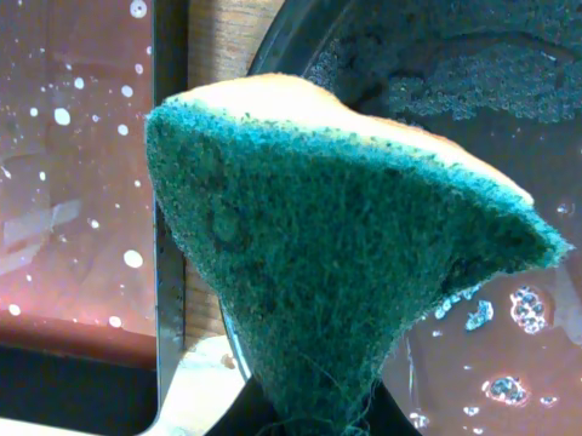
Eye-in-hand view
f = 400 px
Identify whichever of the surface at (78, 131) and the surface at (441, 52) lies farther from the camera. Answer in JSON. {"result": "surface at (78, 131)"}
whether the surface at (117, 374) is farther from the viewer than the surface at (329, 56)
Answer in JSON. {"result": true}
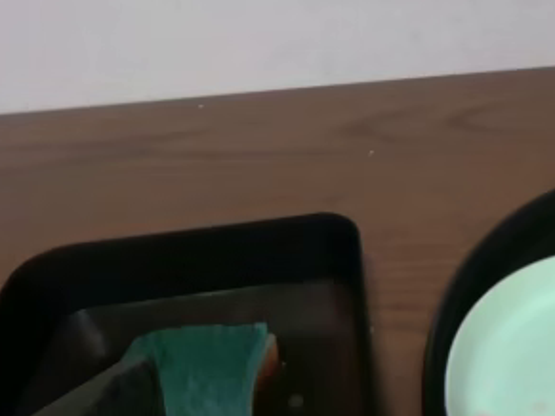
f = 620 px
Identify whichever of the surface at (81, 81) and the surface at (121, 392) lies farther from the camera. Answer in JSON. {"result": "surface at (81, 81)"}
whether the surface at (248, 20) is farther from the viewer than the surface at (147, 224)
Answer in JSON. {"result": true}
